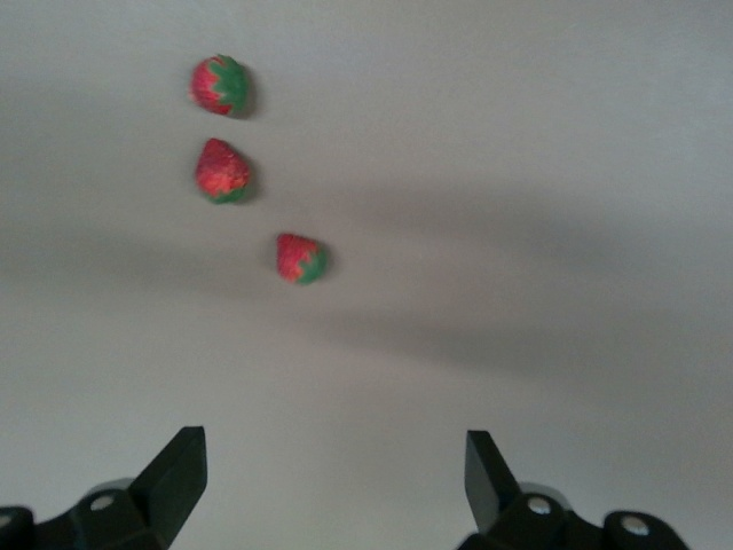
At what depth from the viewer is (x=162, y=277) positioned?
0.318 meters

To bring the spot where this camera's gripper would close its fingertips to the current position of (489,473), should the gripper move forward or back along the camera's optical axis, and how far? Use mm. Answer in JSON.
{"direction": "back", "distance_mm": 45}

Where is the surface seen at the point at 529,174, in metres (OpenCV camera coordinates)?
(0.104, -0.066, 0.288)

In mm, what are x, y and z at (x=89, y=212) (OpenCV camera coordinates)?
(-191, -44, 300)

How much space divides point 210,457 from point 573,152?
1.223ft

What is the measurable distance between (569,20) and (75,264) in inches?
14.16

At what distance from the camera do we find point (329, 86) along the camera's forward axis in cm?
26.8

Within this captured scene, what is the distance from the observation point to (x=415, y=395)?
357mm

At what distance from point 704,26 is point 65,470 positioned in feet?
1.897

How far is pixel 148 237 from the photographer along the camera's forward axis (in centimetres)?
30.7

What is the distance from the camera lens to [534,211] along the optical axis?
0.297 meters

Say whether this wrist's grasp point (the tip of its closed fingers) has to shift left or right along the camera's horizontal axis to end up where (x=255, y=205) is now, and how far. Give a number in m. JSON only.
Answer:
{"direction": "left", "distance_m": 0.065}

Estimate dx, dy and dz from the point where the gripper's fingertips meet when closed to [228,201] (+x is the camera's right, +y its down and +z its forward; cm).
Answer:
(-7.7, -10.7, 11.1)

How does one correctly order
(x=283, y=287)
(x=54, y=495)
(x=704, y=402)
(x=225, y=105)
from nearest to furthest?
(x=225, y=105) → (x=283, y=287) → (x=704, y=402) → (x=54, y=495)

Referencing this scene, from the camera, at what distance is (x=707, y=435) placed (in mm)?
370

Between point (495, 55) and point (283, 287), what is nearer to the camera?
point (495, 55)

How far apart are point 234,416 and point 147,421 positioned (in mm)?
74

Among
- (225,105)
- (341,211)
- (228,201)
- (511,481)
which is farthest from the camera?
(341,211)

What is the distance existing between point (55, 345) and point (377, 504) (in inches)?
11.90

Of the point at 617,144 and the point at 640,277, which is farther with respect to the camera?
the point at 640,277

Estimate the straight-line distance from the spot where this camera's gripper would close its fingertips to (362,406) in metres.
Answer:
0.203

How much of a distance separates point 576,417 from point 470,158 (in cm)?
23.4

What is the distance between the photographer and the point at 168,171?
0.289 m

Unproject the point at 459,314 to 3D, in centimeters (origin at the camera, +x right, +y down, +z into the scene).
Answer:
(6.7, 2.8, 32.8)

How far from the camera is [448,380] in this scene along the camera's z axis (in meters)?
0.351

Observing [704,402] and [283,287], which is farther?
[704,402]

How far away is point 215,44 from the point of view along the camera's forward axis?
10.21 inches
